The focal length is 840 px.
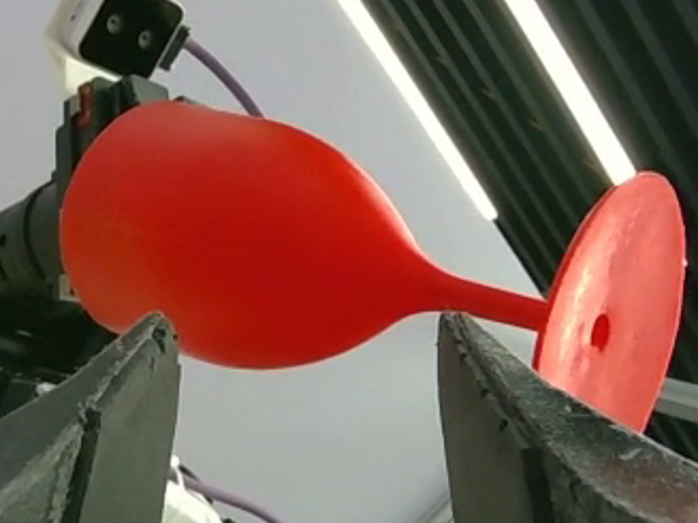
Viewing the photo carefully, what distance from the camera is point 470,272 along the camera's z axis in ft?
3.549

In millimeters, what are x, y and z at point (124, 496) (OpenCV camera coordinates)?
(-28, 30, 105)

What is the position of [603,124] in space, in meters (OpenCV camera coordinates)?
(0.816, -0.442, 2.714)

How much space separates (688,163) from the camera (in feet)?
8.511

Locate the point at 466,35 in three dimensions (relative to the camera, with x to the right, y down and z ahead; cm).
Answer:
(41.6, -80.8, 296.4)

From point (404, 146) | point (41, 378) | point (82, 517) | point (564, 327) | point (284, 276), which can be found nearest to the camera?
point (82, 517)

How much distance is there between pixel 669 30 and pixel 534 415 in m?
2.433

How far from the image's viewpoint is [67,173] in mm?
321

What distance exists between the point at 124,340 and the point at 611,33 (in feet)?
8.185

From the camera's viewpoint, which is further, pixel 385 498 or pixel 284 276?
pixel 385 498

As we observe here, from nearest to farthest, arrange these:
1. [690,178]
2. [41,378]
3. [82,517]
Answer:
[82,517] < [41,378] < [690,178]

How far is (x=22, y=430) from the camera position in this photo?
0.091m

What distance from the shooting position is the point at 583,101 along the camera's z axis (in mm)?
2684

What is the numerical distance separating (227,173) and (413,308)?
6.4 centimetres

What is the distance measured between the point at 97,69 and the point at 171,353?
248 millimetres

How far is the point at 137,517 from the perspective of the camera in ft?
0.369

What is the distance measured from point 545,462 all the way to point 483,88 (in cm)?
316.3

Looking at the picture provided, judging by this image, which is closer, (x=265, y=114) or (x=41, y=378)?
(x=41, y=378)

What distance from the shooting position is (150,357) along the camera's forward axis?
0.398 feet

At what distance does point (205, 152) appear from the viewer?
9.38 inches

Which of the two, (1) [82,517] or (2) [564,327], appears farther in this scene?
(2) [564,327]

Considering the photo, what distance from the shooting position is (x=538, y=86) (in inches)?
113.75

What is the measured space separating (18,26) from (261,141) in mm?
713
